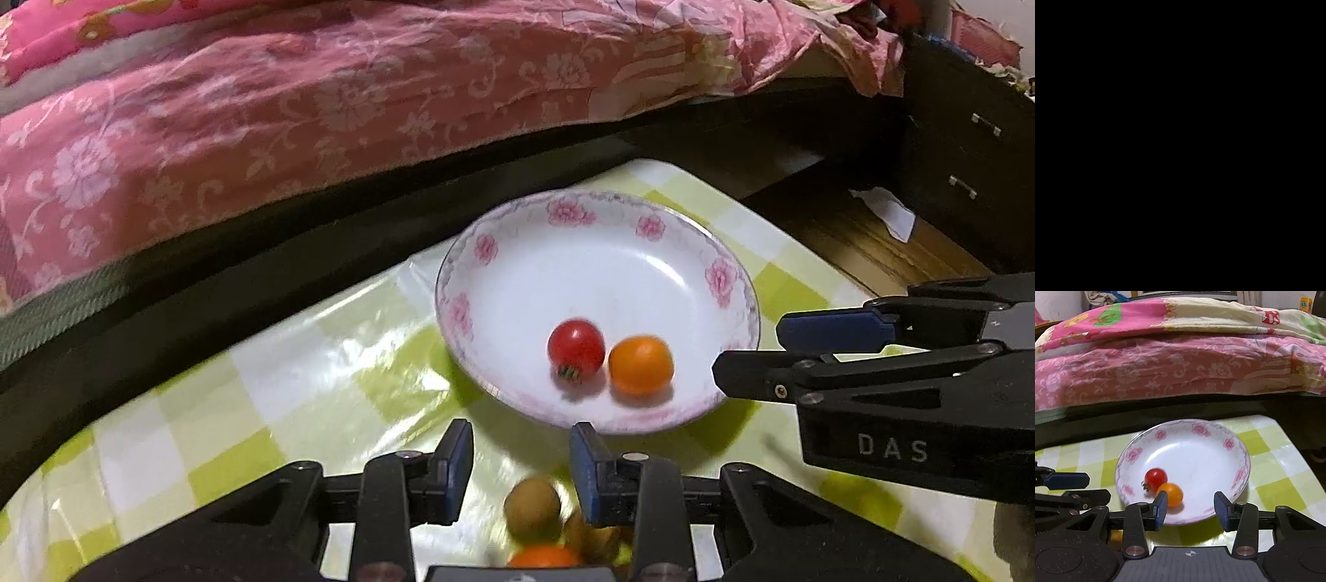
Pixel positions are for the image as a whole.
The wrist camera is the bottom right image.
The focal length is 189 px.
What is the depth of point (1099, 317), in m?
0.323
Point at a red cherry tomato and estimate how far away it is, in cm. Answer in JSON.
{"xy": [1156, 478], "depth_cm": 23.2}
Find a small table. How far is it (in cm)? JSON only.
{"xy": [1279, 471], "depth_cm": 25.5}
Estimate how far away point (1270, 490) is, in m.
0.235
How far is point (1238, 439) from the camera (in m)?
0.265
